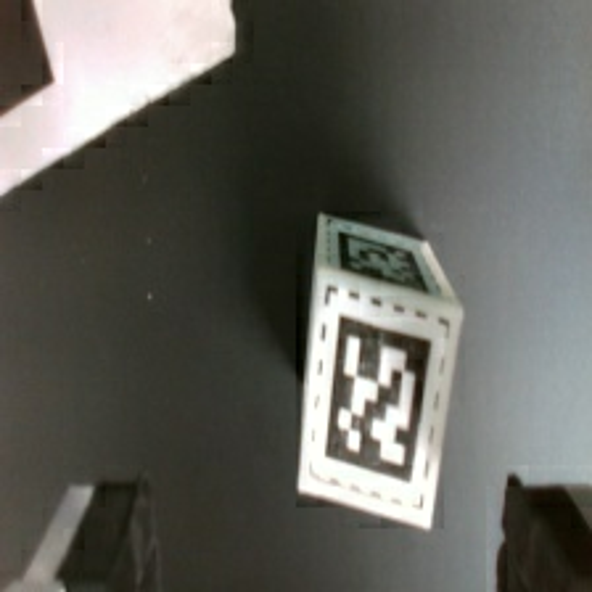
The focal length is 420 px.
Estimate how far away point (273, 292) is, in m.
0.121
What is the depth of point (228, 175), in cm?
11.6
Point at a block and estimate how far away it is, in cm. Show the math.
Position in the image: (387, 318)
Edge pixels: (307, 365), (450, 378)
Size in pixels = √((450 − 307)² + (378 − 365)²) = 144 px
True size ≈ 3.1 cm
Distance = focal length × true size ÷ size in pixels = 420 × 3.1 ÷ 144 = 9.0 cm
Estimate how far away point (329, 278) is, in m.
0.089
